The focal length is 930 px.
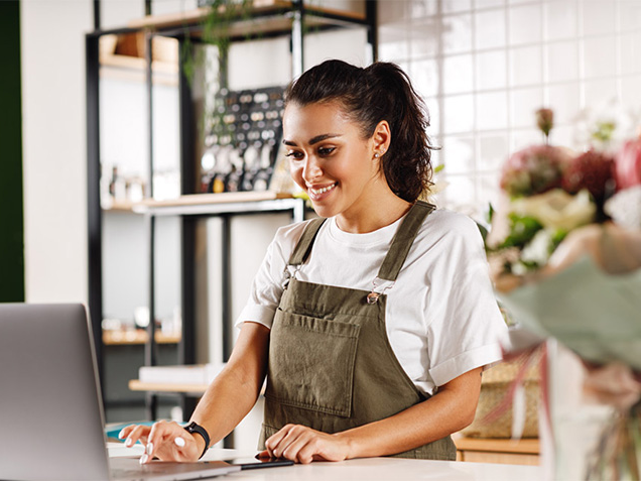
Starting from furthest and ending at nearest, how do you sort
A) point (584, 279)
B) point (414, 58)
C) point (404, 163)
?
point (414, 58), point (404, 163), point (584, 279)

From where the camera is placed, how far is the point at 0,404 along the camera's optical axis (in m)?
1.30

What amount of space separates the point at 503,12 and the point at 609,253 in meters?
2.44

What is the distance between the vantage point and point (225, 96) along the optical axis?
3566 millimetres

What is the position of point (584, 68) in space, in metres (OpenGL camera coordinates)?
(0.85, 0.56, -3.02)

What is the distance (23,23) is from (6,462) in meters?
3.51

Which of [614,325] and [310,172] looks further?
[310,172]

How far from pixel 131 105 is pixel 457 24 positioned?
2.82 meters

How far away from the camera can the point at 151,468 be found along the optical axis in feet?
4.79

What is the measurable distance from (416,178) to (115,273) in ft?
11.7

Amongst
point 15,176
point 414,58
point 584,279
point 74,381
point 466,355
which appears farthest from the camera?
point 15,176

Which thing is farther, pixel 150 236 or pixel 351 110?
pixel 150 236

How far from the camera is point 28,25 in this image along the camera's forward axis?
4.40 m

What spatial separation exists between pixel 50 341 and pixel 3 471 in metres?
0.25

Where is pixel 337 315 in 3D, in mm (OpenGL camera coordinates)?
(33, -148, -1851)

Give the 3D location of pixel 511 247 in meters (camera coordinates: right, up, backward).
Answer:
(0.20, -0.01, -0.95)

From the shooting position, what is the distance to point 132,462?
153 cm

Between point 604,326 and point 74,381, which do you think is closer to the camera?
point 604,326

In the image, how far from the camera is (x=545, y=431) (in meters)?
1.00

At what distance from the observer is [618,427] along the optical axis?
931 mm

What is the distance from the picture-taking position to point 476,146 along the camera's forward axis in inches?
127

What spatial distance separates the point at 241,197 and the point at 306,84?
4.49 ft

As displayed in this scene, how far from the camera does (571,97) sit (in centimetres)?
304
